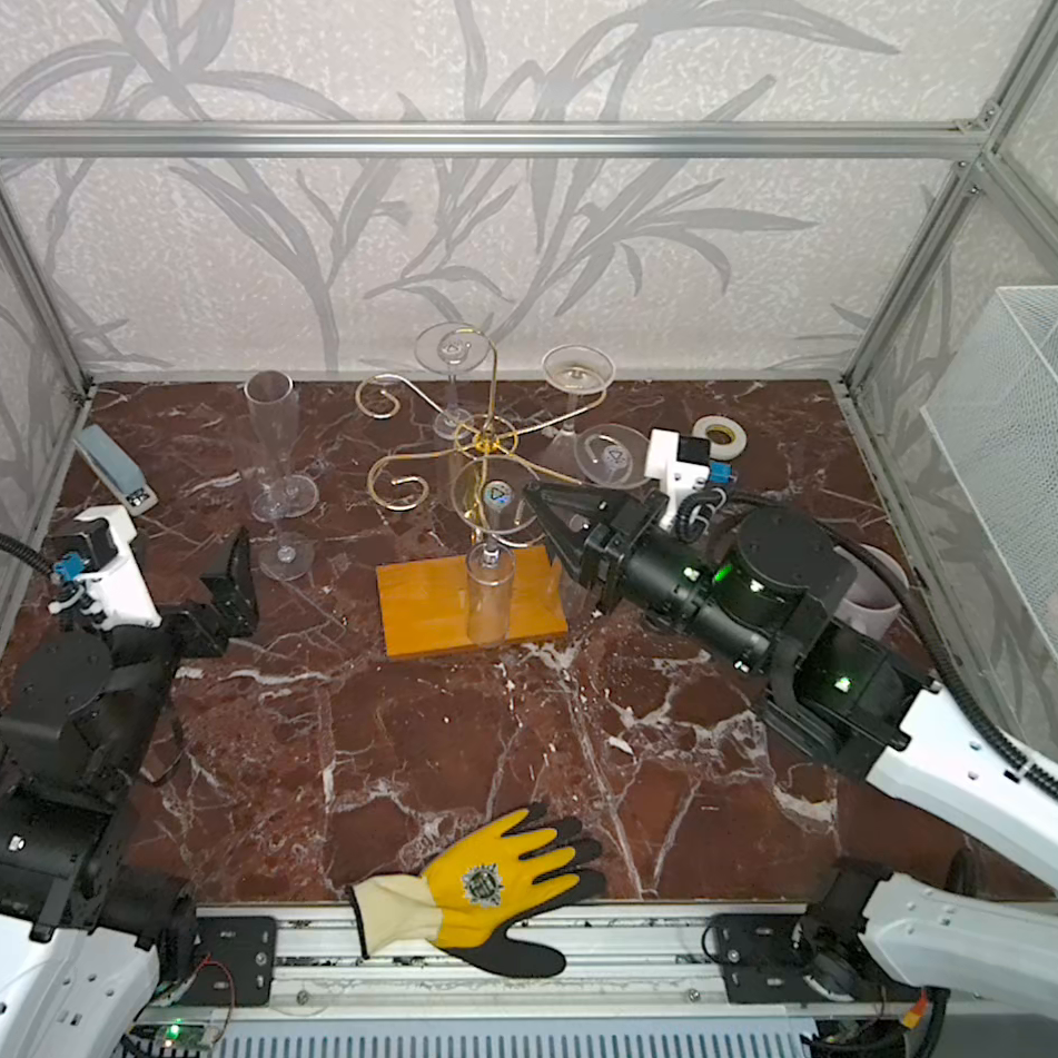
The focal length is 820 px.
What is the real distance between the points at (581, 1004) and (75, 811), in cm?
50.4
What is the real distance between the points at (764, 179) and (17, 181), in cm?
94.1
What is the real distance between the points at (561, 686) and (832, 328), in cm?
70.4
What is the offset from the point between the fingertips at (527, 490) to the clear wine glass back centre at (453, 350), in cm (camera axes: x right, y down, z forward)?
-5.5, -12.7, 14.5
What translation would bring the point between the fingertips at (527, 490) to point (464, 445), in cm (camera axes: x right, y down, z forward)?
-4.6, -3.5, 9.4
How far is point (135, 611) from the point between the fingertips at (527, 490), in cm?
30.5
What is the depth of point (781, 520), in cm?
50.6
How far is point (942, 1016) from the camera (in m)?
0.718
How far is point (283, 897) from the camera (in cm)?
79.1
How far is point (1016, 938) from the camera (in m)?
0.545
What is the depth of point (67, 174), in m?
1.017
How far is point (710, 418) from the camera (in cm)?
118.8
